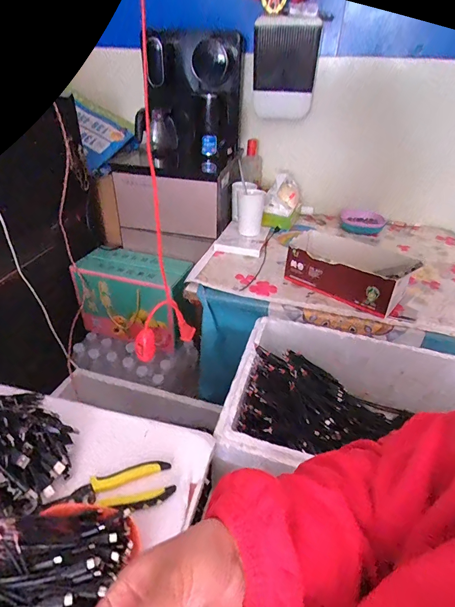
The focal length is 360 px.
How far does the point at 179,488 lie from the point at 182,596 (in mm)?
247

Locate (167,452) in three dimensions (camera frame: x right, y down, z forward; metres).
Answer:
(-0.084, 0.209, 0.504)

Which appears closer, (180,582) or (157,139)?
(180,582)

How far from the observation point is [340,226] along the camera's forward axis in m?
1.072

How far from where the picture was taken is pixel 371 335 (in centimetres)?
74.6

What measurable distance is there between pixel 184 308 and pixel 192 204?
0.293 metres

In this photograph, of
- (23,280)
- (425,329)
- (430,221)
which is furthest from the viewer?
(430,221)

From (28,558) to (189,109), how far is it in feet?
3.461

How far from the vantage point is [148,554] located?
0.262 m

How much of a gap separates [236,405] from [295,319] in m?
0.257

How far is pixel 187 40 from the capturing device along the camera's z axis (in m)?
0.911

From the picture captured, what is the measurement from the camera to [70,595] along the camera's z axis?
33.2 centimetres

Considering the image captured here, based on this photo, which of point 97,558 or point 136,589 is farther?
point 97,558

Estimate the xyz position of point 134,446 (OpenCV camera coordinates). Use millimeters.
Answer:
(-132, 203, 510)

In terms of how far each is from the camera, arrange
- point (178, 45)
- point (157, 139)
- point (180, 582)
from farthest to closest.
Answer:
point (157, 139) → point (178, 45) → point (180, 582)

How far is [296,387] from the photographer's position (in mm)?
630

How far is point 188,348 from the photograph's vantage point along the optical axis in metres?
1.139

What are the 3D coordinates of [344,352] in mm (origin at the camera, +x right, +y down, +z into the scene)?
(255, 107, 782)

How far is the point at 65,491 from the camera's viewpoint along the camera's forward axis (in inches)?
18.07

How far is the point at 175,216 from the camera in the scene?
1008 mm

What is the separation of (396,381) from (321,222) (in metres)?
0.575

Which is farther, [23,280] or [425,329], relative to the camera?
[23,280]

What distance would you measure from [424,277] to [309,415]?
0.502 metres
